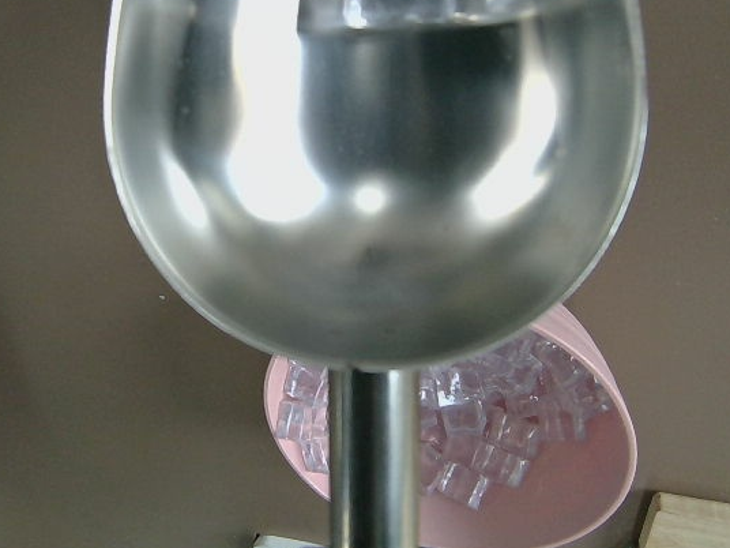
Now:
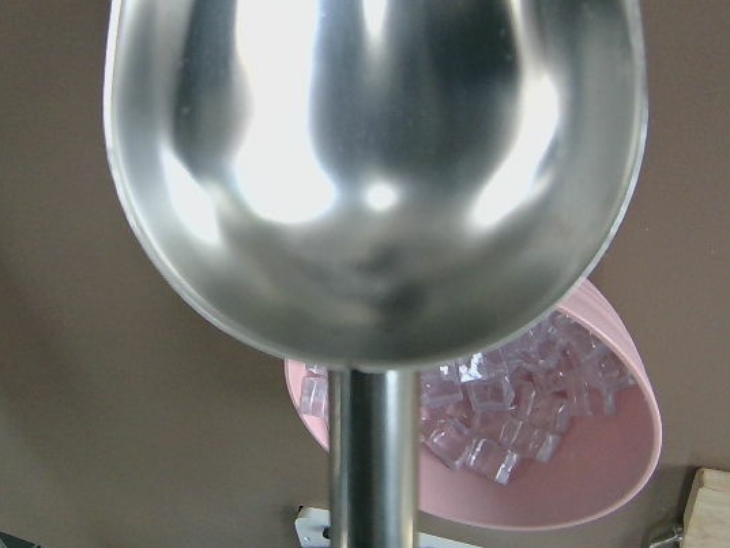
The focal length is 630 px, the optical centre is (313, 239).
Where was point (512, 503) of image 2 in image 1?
[482, 528]
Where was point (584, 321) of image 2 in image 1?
[565, 344]
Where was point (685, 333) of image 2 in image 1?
[648, 361]
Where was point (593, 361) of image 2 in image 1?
[569, 386]
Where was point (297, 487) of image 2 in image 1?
[256, 515]
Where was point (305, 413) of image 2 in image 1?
[281, 438]
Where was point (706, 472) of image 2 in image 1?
[663, 496]
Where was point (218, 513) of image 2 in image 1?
[171, 542]
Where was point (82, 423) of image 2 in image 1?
[30, 448]
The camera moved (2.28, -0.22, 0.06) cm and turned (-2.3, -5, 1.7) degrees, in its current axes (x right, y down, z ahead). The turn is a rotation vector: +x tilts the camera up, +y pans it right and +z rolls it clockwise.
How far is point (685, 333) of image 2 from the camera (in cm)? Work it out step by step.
Match in image 1: (648, 361)
Lens distortion: small
Without the rotation = (648, 361) rotated by (2.3, 5, -1.7) degrees = (723, 329)
Parallax in x = 723 - 685 = 38 px
Pixels from centre = 723 - 313 = 410 px
Depth = (focal length * move right - pixels from centre * move ahead) / parallax = (630 * 2.28 - 410 * 0.06) / 38 = (1436.4 - 24.6) / 38 = 1411.8 / 38 = 37.2 cm
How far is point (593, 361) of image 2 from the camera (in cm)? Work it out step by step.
Match in image 1: (569, 386)
Lens distortion: small
Without the rotation = (569, 386) rotated by (2.3, 5, -1.7) degrees = (637, 356)
Parallax in x = 637 - 593 = 44 px
Pixels from centre = 637 - 313 = 324 px
Depth = (focal length * move right - pixels from centre * move ahead) / parallax = (630 * 2.28 - 324 * 0.06) / 44 = (1436.4 - 19.44) / 44 = 1416.96 / 44 = 32.2 cm
